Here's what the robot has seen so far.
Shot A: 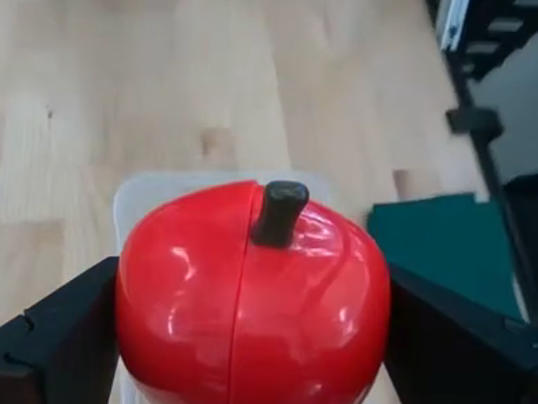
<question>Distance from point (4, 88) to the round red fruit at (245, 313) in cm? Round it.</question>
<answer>Straight-line distance, the round red fruit at (245, 313) to point (4, 88): 36 cm.</answer>
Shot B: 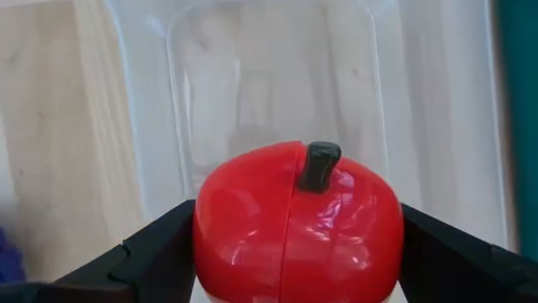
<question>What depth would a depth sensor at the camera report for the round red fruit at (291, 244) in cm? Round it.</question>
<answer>The scene depth at the round red fruit at (291, 244) is 8 cm.</answer>
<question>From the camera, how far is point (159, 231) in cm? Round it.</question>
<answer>The camera sees point (159, 231) at a depth of 8 cm.</answer>
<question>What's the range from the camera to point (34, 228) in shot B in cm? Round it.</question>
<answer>Point (34, 228) in shot B is at a depth of 19 cm.</answer>
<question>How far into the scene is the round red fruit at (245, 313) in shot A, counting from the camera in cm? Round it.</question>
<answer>The estimated depth of the round red fruit at (245, 313) in shot A from the camera is 8 cm.</answer>
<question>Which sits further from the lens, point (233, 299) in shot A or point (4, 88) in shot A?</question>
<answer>For point (4, 88) in shot A versus point (233, 299) in shot A, the deeper object is point (4, 88) in shot A.</answer>
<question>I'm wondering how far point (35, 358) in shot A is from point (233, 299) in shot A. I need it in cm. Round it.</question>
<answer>The direct distance between point (233, 299) in shot A and point (35, 358) in shot A works out to 3 cm.</answer>
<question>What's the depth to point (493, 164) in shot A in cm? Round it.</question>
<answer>Point (493, 164) in shot A is at a depth of 44 cm.</answer>
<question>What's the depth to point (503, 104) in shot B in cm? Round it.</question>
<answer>The distance between the lens and point (503, 104) in shot B is 20 cm.</answer>
